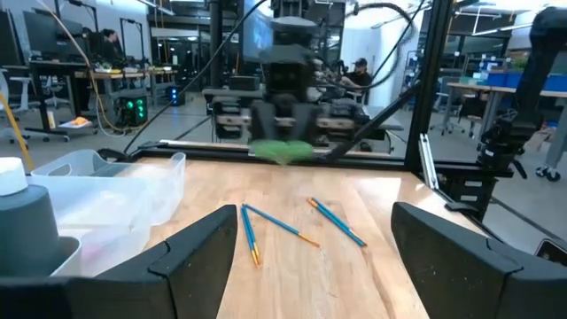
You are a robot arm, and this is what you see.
> How far away along the pointing direction is the white cap from the gripper fingertips (metres)?
0.100 m.
> teleop check: sideways distance from claw to the white cap (metres)?
0.215 m to the left.
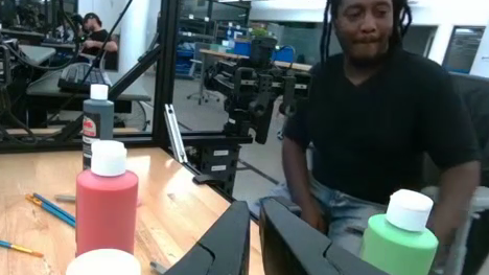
> How far away along the pointing direction is the white cap seen at [411, 205] from the gripper fingertips (metres)?
0.119 m.
> teleop check: sideways distance from claw to the white cap seen at [411, 205] (metres)?
0.128 m to the right.
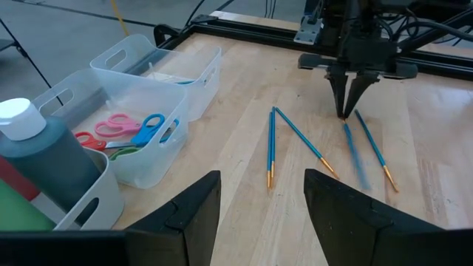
> How far away along the pointing direction is the scissors seen at [123, 125] from the gripper fingertips (metres)?
0.272 m.
> teleop check: sideways distance from claw to the thin blue brush seen at [355, 156] (metres)?
0.168 m to the right.
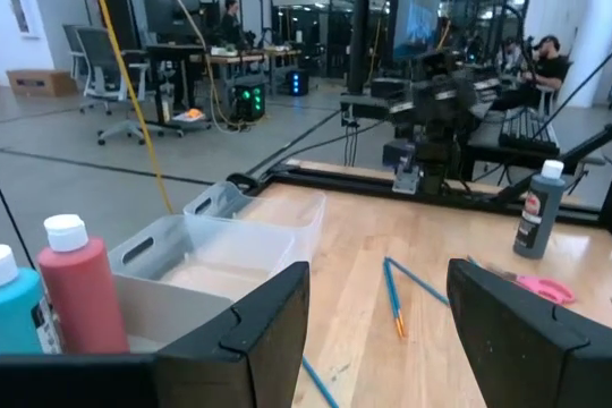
> How far away along the pointing direction is the blue bottle seen at [15, 323] from the gripper fingertips (metres)?
0.128 m.
> teleop check: sideways distance from claw to the blue bottle seen at [15, 323] (metres)?
0.255 m to the left.
